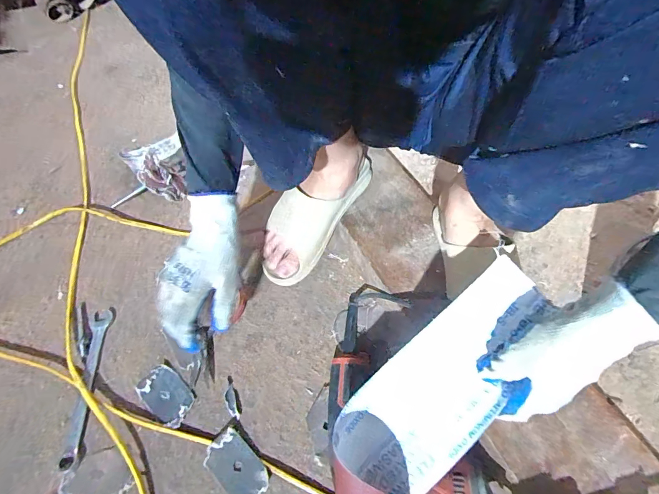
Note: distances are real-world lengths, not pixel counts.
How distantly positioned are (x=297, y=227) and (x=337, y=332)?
0.505 feet

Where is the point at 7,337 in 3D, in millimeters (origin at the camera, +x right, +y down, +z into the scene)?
(-418, 118, 467)

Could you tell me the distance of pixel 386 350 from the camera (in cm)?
46.1

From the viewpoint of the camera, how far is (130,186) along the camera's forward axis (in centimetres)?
61.8

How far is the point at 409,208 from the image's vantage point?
54.0cm

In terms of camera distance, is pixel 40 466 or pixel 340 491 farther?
pixel 40 466

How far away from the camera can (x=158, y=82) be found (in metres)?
0.758

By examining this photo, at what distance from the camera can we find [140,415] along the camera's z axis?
0.423m

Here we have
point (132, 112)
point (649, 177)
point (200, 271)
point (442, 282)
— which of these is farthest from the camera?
point (132, 112)

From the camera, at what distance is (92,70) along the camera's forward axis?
769 mm

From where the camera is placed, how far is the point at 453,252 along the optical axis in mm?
433

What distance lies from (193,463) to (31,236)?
0.426 metres

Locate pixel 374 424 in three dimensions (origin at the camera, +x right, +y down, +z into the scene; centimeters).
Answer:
(4.4, 17.6, 35.7)

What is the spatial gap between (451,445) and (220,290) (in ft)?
0.909

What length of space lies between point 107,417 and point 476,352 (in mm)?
420

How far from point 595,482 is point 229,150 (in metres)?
0.509

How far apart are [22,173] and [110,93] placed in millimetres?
238

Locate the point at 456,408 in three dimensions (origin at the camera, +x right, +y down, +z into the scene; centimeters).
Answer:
(11.9, 15.1, 33.6)

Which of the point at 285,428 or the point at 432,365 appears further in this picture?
the point at 285,428

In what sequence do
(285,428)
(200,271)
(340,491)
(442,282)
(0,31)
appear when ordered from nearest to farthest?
1. (340,491)
2. (200,271)
3. (285,428)
4. (442,282)
5. (0,31)

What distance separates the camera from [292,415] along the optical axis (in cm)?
43.7

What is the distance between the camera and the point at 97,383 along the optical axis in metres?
0.441

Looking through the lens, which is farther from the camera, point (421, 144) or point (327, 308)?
point (327, 308)
